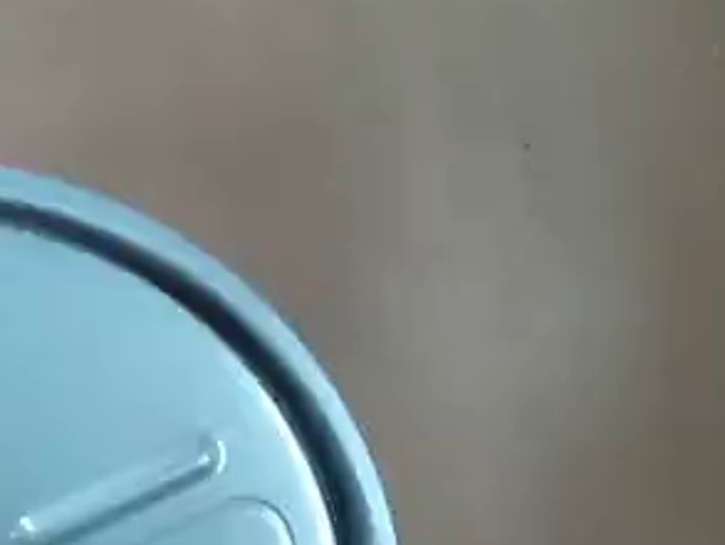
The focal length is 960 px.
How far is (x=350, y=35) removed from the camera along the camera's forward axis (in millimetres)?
396

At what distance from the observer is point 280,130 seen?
1.252 ft

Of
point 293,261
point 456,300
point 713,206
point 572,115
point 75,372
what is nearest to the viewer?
point 75,372

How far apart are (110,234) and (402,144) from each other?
0.26 metres

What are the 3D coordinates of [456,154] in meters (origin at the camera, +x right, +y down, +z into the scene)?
(0.039, -0.049, 0.413)

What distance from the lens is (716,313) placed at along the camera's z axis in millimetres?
463

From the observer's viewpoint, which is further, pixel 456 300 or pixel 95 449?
pixel 456 300

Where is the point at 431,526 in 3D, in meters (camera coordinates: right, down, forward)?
(0.028, 0.106, 0.397)

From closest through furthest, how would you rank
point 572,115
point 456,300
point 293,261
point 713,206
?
point 293,261, point 456,300, point 572,115, point 713,206

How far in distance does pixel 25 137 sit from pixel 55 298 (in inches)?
8.23

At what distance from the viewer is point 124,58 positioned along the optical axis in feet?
1.18

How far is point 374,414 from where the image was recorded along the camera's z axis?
390mm

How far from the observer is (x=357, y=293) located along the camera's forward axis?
390 millimetres

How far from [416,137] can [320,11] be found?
64 mm

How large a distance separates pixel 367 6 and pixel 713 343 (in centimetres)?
22.4

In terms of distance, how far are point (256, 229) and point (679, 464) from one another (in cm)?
22.7

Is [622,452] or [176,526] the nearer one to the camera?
[176,526]

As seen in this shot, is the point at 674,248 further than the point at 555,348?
Yes

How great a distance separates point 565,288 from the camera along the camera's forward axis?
0.43 metres

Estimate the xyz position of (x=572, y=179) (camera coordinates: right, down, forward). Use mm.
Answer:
(91, -40, 435)

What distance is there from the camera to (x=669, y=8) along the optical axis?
46.2 centimetres

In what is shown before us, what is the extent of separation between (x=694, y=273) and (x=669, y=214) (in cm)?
3.0

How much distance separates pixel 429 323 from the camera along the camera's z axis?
40.2cm
